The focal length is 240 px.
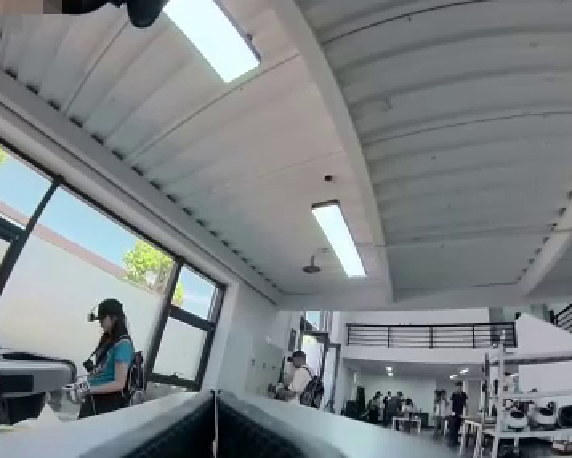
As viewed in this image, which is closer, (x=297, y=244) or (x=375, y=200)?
(x=375, y=200)

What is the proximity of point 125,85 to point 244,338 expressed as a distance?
2886mm

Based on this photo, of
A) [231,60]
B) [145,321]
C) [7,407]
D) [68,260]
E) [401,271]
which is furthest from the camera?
[401,271]

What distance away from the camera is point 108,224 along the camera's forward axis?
2033 millimetres

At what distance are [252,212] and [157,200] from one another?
96.5 centimetres

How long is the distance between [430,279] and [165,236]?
10.923 feet

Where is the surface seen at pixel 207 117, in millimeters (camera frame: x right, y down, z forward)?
(-508, -795, 1593)

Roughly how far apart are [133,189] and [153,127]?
671mm

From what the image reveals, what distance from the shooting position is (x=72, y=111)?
141.4cm

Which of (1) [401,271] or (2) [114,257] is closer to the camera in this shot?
(2) [114,257]

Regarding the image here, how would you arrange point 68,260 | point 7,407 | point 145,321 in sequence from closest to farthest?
point 7,407, point 68,260, point 145,321

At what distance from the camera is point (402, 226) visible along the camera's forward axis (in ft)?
7.835

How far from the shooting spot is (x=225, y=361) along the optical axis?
8.988 feet

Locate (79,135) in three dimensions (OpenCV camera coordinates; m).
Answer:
(-1.651, -0.886, 1.533)

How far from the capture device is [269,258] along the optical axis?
3.244 meters

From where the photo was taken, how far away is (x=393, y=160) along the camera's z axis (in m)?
1.801

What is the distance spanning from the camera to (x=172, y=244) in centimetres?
252.6

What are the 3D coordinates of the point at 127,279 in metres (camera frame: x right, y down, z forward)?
(-1.647, 0.497, 2.124)

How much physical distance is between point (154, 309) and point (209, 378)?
4.065 feet

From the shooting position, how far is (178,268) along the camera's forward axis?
2.720 metres

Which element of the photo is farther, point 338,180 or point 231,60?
point 338,180

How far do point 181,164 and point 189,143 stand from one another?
0.258 metres

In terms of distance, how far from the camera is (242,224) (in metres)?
2.645
